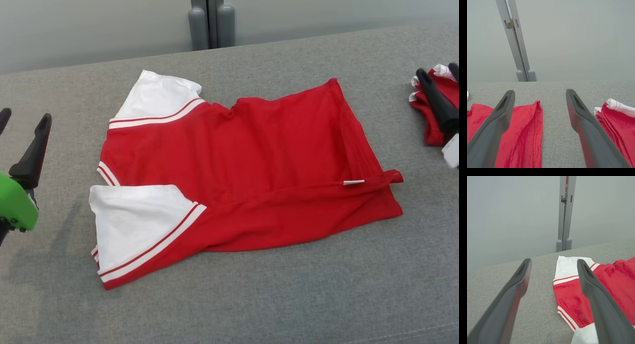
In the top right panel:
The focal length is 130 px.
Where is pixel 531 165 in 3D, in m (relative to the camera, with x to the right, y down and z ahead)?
(-0.034, 0.143, 0.221)

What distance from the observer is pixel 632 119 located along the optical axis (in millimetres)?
246

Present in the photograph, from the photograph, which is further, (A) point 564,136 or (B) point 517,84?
(B) point 517,84

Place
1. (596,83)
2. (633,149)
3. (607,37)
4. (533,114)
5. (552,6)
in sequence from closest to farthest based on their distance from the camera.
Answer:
(633,149), (533,114), (596,83), (552,6), (607,37)

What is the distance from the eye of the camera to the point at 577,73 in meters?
0.701

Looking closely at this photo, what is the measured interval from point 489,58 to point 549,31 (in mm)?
373

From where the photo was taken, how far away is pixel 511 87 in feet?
1.362

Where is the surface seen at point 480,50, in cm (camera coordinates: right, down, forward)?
(-38.9, -18.4, 66.4)

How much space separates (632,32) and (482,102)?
0.620 meters

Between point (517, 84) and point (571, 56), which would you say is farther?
point (571, 56)

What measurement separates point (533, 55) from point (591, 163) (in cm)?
63.0

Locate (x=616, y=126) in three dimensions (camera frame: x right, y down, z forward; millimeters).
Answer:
(106, 70, 223)

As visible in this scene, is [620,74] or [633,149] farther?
[620,74]

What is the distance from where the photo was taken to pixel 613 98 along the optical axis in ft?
1.124

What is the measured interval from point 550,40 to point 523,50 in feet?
0.487

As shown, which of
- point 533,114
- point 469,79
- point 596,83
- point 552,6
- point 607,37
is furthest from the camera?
point 469,79

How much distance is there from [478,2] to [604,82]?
0.599 metres

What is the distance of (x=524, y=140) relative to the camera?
256 millimetres

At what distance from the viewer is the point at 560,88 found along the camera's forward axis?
1.278ft

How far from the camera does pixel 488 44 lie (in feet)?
2.090

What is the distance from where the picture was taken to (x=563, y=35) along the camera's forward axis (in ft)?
1.906

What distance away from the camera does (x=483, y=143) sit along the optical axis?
0.058 m

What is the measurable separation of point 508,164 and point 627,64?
0.648 metres
